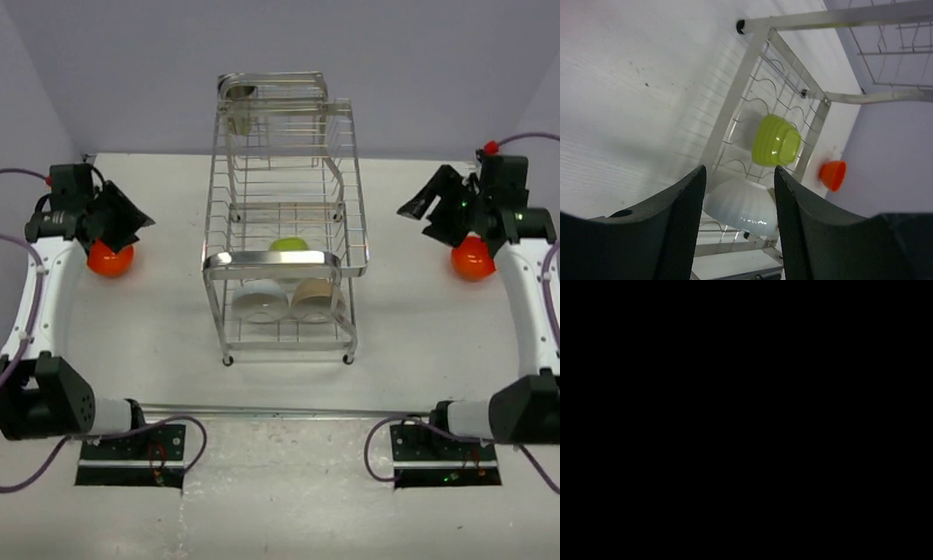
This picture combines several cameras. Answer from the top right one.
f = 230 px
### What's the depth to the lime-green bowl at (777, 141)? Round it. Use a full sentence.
The range from the camera to the lime-green bowl at (777, 141) is 39 cm.

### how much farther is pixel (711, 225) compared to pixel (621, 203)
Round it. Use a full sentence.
Pixel (711, 225) sits deeper in the scene than pixel (621, 203), by 14 cm.

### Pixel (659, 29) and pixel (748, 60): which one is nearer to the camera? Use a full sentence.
Pixel (659, 29) and pixel (748, 60) differ in depth, and the closer of them is pixel (659, 29).

